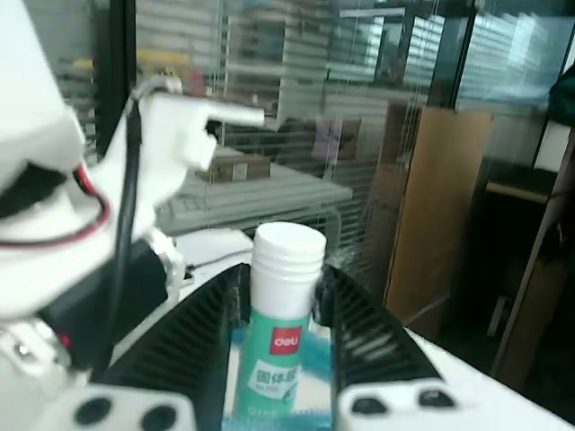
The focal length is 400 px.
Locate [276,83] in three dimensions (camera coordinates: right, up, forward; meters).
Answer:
(-0.041, 0.265, 0.815)

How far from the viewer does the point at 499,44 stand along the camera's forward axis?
1331 mm

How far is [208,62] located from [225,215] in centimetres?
29.9

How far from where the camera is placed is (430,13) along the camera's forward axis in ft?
3.537

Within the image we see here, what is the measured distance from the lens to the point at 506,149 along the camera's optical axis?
1584 millimetres

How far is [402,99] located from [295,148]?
15.35 inches

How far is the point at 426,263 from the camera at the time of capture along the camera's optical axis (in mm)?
1314

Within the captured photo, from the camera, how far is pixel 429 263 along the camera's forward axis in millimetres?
1324

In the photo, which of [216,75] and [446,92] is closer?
[216,75]

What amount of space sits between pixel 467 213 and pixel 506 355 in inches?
20.20

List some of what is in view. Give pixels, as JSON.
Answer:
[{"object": "glue stick", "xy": [272, 355]}, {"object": "white cap", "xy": [287, 250]}]

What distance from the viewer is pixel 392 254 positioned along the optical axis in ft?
3.912

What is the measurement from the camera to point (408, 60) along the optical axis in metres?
1.075

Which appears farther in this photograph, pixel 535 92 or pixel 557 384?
pixel 535 92

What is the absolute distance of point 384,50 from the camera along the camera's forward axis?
1004 mm

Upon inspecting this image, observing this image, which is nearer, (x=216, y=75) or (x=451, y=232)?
(x=216, y=75)

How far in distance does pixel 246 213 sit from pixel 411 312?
0.739 meters

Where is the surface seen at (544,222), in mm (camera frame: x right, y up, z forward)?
(608, -16, 999)
